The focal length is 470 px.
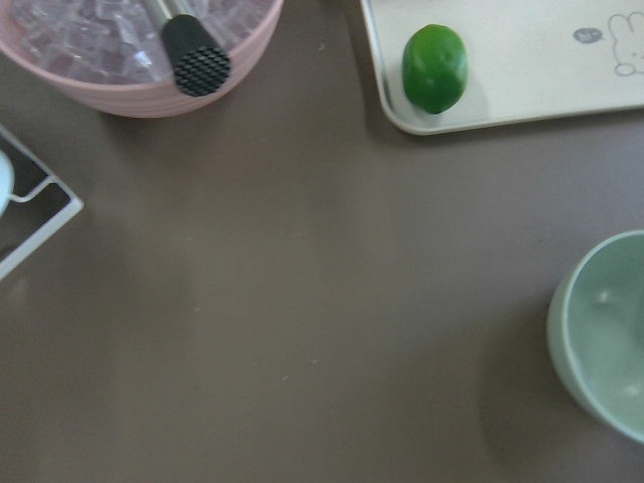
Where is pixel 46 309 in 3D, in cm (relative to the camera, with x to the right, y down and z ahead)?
(-19.2, 4.5, 32.5)

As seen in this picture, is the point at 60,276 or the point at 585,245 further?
the point at 585,245

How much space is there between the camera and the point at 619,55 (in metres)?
0.416

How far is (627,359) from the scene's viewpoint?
0.350 m

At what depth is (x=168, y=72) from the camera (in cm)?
31.2

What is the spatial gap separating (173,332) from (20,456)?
12.1 cm

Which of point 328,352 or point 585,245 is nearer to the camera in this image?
point 328,352

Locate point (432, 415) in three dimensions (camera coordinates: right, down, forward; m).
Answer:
(0.077, 0.120, 0.328)

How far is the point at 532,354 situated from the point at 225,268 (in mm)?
234

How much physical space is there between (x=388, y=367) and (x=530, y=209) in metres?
0.171

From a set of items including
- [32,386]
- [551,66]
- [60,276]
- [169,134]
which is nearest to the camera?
[32,386]

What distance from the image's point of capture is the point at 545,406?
336 mm

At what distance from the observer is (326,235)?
35.5 centimetres

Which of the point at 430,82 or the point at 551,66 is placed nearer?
the point at 430,82

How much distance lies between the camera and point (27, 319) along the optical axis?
1.058 ft

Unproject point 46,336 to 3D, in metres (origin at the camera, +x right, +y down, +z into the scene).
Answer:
(-0.189, 0.063, 0.320)

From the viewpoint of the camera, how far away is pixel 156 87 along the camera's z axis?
273 millimetres

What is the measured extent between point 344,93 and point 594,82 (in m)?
0.221

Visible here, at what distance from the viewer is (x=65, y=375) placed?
12.41 inches

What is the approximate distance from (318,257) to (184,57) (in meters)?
0.166

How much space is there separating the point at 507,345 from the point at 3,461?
1.151ft

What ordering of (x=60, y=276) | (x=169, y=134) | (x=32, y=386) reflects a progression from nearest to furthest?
(x=32, y=386) < (x=60, y=276) < (x=169, y=134)

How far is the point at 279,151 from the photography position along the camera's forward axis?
14.54 inches
